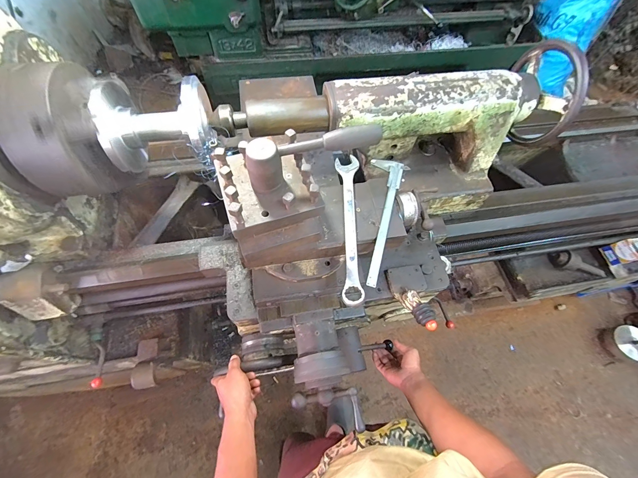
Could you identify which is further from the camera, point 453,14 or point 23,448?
point 453,14

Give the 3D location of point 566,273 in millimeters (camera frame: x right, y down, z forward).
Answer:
(981, 136, 1132)

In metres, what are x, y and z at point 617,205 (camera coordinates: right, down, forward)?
(0.881, -0.098, 0.843)

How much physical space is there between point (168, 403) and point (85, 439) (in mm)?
357

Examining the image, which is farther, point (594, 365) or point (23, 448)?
point (594, 365)

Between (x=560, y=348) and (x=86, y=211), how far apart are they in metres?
2.036

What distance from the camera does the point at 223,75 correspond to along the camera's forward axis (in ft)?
5.956

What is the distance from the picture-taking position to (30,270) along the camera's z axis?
58.6cm

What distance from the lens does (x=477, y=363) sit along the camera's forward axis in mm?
1414

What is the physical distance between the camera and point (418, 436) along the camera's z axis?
521 millimetres

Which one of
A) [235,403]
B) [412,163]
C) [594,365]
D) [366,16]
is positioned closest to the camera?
[235,403]

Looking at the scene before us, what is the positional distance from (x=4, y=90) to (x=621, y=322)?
2396 mm

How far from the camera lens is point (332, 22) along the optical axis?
170.3 cm

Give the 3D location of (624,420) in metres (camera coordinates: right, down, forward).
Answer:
(1.399, 0.832, 1.305)

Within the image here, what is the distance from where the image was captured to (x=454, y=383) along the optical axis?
1.375 m

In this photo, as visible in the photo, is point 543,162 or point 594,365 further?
point 594,365

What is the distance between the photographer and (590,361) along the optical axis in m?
1.423

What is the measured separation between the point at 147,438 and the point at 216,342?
45.6 cm

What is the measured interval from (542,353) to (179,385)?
1.767 meters

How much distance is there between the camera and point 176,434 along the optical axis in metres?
1.246

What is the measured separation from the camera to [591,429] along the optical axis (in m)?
1.305

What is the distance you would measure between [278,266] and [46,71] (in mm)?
481

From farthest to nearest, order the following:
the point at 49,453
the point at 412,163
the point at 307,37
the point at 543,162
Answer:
the point at 307,37 > the point at 49,453 > the point at 543,162 > the point at 412,163
